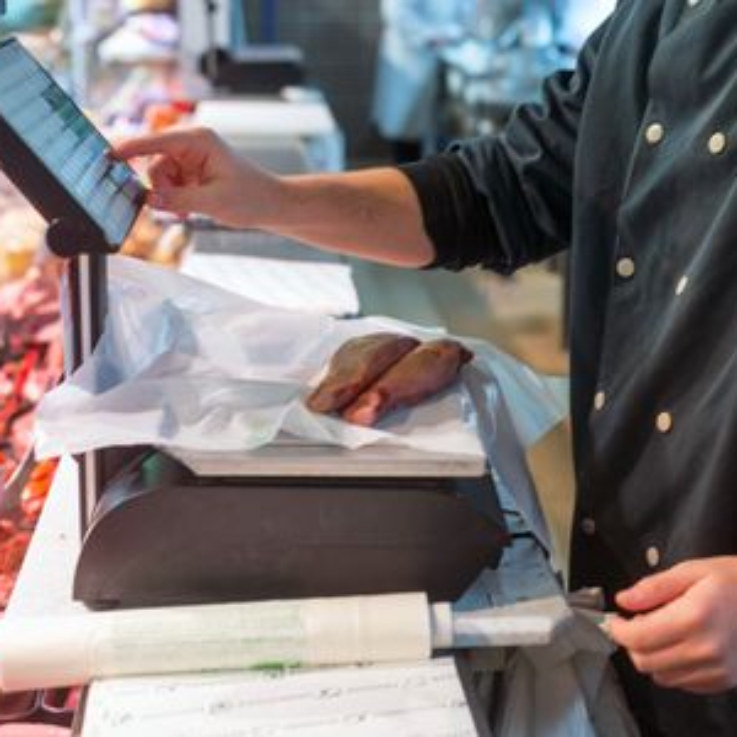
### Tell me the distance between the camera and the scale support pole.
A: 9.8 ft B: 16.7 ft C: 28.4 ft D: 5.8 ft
D

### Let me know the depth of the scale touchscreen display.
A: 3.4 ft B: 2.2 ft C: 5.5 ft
C

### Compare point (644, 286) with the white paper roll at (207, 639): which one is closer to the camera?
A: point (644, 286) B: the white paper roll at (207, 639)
B

